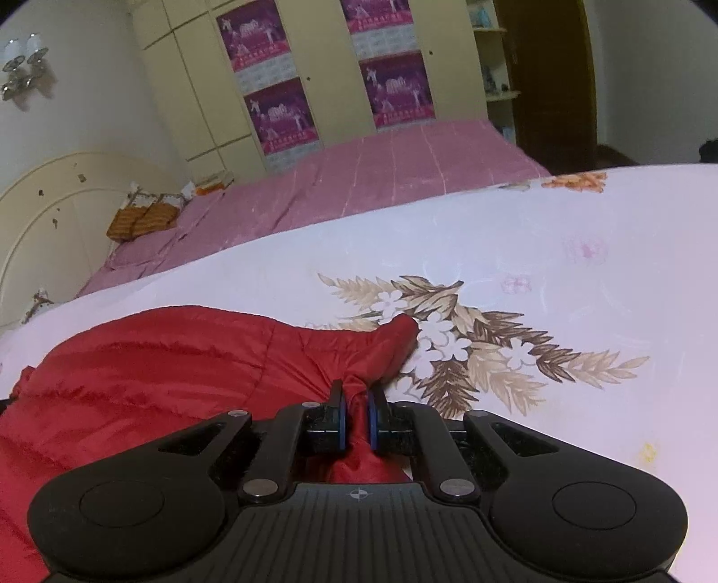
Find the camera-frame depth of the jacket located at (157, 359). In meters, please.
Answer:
0.19 metres
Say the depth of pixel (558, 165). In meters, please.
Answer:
2.04 metres
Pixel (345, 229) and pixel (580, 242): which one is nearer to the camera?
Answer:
Pixel (580, 242)
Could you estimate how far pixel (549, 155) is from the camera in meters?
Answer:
2.17 metres
